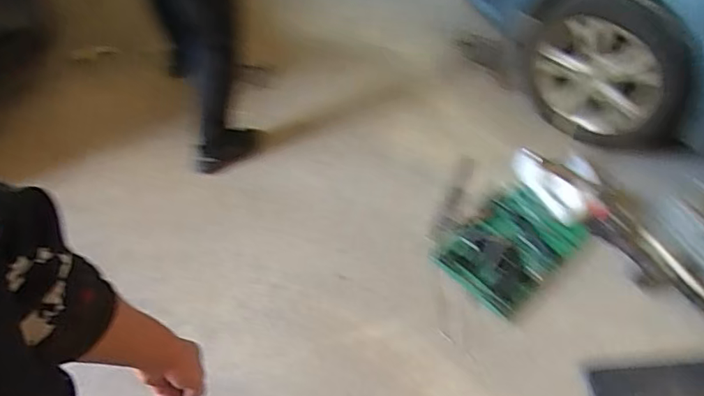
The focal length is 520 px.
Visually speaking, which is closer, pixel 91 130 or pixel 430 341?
pixel 430 341

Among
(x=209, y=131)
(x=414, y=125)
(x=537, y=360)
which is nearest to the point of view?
(x=537, y=360)

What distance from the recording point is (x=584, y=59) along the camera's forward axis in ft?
5.94

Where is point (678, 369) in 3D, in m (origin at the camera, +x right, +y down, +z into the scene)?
(0.897, 0.472, 1.409)

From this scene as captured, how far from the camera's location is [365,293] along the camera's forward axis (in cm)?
157.1

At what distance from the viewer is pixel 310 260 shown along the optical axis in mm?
1635

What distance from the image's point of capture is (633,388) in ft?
4.55

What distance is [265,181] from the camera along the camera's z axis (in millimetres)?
1810

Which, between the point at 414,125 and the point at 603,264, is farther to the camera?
the point at 414,125

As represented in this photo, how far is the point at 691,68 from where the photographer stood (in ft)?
5.60

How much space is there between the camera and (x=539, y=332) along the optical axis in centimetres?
149.1

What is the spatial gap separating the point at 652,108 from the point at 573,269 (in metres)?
0.60

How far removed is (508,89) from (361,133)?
626 mm

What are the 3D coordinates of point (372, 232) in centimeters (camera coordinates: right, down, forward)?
(6.7, 11.6, 172.2)

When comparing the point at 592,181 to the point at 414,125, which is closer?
the point at 592,181

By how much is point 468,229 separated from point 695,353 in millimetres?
717

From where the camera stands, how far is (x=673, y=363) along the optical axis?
1.42 metres

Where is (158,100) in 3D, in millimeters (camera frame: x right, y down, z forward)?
(-757, -379, 2071)

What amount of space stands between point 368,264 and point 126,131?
113.3 cm

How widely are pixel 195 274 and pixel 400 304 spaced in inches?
24.25

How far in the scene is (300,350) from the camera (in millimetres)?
1453

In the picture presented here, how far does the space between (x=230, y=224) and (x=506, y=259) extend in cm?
87.6

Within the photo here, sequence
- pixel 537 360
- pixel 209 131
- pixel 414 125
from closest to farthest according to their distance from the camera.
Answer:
pixel 537 360, pixel 209 131, pixel 414 125
